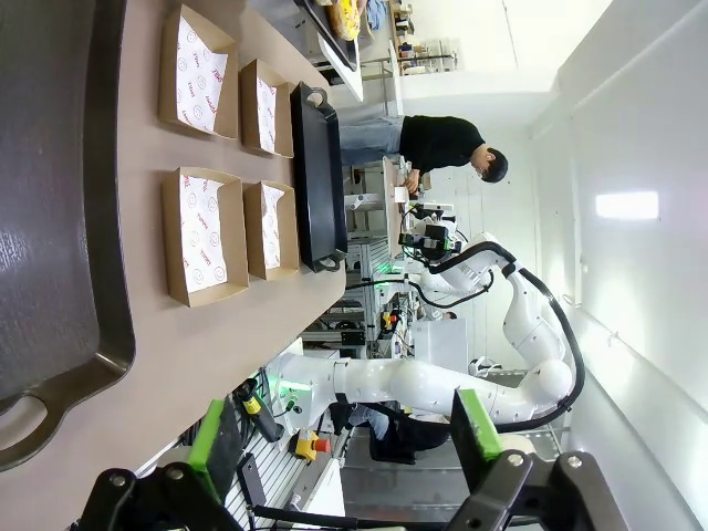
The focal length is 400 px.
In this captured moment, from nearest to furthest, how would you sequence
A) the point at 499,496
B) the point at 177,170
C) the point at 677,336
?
the point at 499,496 → the point at 177,170 → the point at 677,336

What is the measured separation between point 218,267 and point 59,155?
26.4 centimetres

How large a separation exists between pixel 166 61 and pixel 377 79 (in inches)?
157.52

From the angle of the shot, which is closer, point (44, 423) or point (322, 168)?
point (44, 423)

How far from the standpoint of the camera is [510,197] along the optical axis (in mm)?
4506

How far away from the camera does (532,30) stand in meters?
3.790

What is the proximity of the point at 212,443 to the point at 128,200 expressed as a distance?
0.305 m

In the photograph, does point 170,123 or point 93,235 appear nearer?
point 93,235

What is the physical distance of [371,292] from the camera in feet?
8.394

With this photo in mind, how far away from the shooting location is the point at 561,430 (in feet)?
12.678

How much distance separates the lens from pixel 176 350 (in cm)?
39.4

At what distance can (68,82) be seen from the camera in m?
0.242

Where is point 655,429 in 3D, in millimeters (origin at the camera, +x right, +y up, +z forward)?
(2073, -1092, 2032)

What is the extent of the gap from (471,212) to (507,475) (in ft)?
15.745

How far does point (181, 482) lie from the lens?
8.7cm

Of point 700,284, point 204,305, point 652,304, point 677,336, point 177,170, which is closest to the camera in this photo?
point 177,170

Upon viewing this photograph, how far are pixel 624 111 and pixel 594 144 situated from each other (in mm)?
629

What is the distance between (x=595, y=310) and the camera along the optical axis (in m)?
3.228

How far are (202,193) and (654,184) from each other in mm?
2920

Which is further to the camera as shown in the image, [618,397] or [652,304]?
[618,397]

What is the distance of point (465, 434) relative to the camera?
0.112 meters

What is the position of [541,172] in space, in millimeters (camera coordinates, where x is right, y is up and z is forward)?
(2275, 1194, 4390)

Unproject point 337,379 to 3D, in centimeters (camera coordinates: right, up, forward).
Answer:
(-3.9, -27.4, 97.8)
